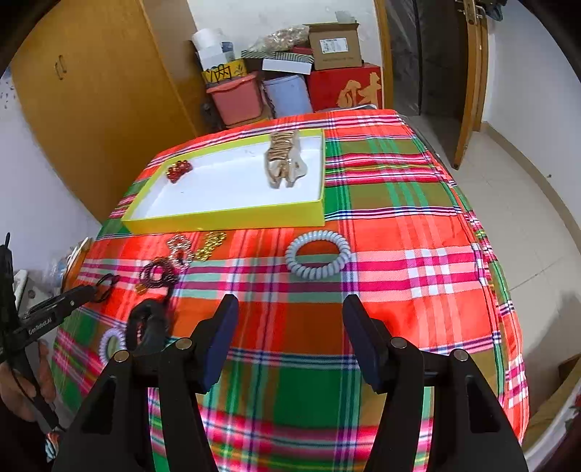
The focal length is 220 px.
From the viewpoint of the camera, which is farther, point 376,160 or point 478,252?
point 376,160

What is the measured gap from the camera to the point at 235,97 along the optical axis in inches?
31.20

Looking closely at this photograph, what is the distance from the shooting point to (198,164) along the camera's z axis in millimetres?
343

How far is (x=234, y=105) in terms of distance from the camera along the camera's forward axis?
2.700 feet

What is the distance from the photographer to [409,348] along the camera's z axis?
6.9 cm

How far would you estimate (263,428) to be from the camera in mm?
116

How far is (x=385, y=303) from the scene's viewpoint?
155mm

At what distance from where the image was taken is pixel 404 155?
10.17 inches

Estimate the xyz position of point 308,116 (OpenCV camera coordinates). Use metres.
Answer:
(0.037, -0.247, 0.385)

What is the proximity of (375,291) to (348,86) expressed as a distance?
3.681ft

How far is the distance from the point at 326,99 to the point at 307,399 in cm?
117.3

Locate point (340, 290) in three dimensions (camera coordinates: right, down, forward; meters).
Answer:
(0.041, 0.037, 0.171)

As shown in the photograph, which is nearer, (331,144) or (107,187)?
(331,144)

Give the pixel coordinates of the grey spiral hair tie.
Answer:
(318,255)

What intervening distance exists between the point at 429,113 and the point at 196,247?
199.6 cm

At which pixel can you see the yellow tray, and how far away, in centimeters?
(232, 219), 22.1 centimeters

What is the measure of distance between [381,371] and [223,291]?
6.20 inches

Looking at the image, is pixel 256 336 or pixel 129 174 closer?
pixel 256 336

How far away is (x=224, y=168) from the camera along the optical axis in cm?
32.0
